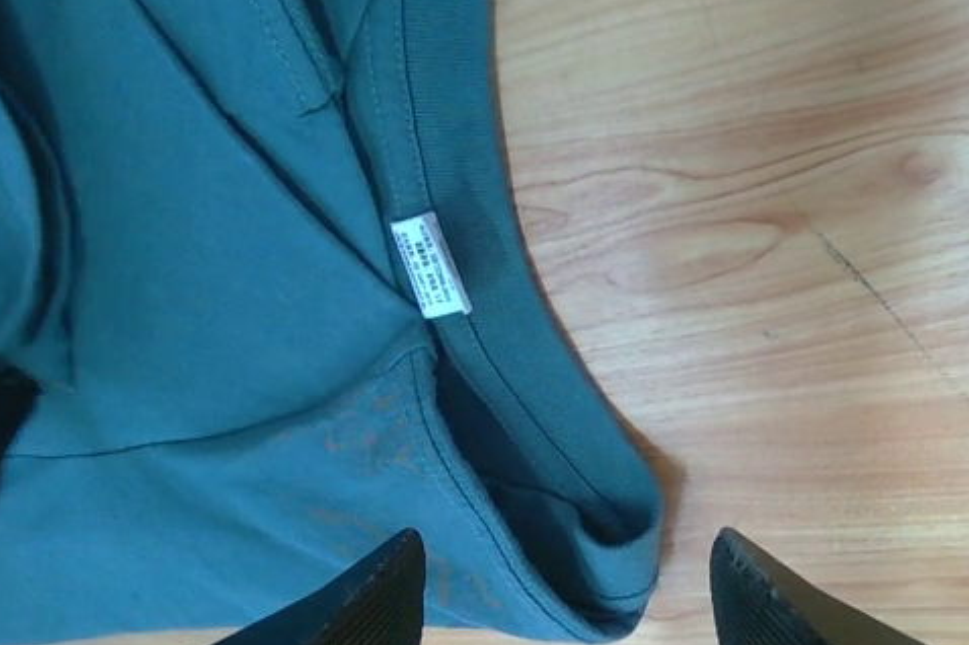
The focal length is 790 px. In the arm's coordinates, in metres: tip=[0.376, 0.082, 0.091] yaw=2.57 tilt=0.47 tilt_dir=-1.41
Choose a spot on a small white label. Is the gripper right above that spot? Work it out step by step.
Small white label: at (432, 272)
Where the gripper would land: (661, 388)
Error right in the image ≈ -0.060 m
Error up in the image ≈ 0.028 m
Image right, in the arm's axes = (cos(yaw), sin(yaw)) = (cos(2.57), sin(2.57)) = (-0.841, 0.541)
Image up, in the arm's axes = (-sin(yaw), cos(yaw)) = (-0.541, -0.841)
Move = error right × image right + error up × image up = -0.060 × (-0.841, 0.541) + 0.028 × (-0.541, -0.841) = (0.035, -0.056) m
Goal = tip + move = (0.376, 0.082) + (0.035, -0.056) = (0.411, 0.026) m
Distance to move = √(0.035² + (-0.056)²) = 0.066 m
Lined up (within 0.02 m)? 0.066 ≥ 0.02, so no
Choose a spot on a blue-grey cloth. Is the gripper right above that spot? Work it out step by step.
Blue-grey cloth: at (185, 145)
Where the gripper would land: (661, 388)
Error right in the image ≈ -0.131 m
Error up in the image ≈ 0.057 m
Image right, in the arm's axes = (cos(yaw), sin(yaw)) = (cos(2.57), sin(2.57)) = (-0.841, 0.541)
Image up, in the arm's axes = (-sin(yaw), cos(yaw)) = (-0.541, -0.841)
Move = error right × image right + error up × image up = -0.131 × (-0.841, 0.541) + 0.057 × (-0.541, -0.841) = (0.079, -0.119) m
Goal = tip + move = (0.376, 0.082) + (0.079, -0.119) = (0.455, -0.037) m
Distance to move = √(0.079² + (-0.119)²) = 0.143 m
Lined up (within 0.02 m)? 0.143 ≥ 0.02, so no
